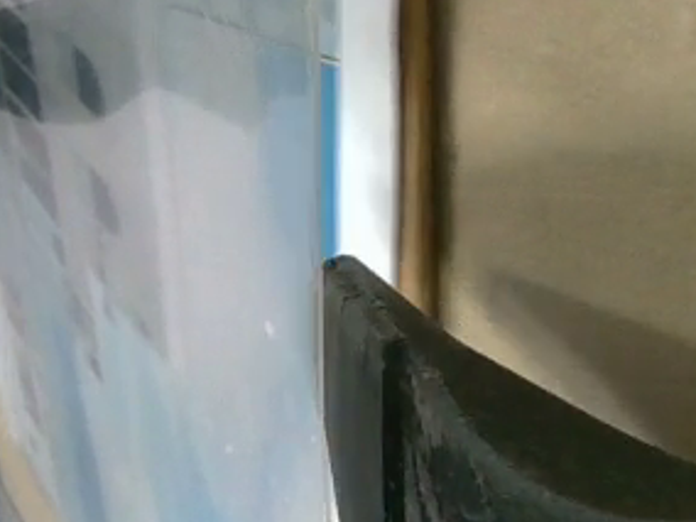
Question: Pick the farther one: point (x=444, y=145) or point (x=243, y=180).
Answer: point (x=243, y=180)

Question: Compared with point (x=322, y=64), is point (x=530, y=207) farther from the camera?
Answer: no

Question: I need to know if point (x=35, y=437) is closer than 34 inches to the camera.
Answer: yes

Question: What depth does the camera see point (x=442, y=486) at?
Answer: 3.4 inches

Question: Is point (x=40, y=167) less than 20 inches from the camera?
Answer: yes

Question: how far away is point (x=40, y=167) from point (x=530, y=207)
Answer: 8.8 inches

